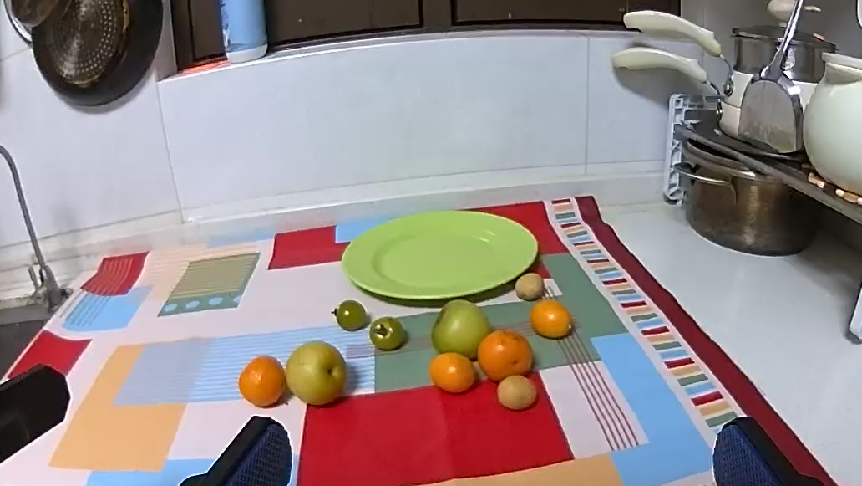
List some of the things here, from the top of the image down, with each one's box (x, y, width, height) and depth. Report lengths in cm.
stainless steel pot: [732, 25, 104, 58]; 53.9 cm
stainless steel pot: [679, 144, 142, 111]; 58.6 cm
green plate: [342, 211, 196, 90]; 59.5 cm
orange fruit: [530, 299, 42, 40]; 44.3 cm
green apple: [431, 299, 60, 60]; 40.7 cm
small green fruit: [333, 299, 36, 32]; 46.2 cm
small green fruit: [368, 317, 40, 34]; 43.8 cm
orange fruit: [477, 330, 56, 52]; 38.4 cm
green apple: [285, 341, 62, 65]; 35.7 cm
orange fruit: [429, 353, 47, 41]; 38.0 cm
orange fruit: [238, 356, 48, 51]; 35.9 cm

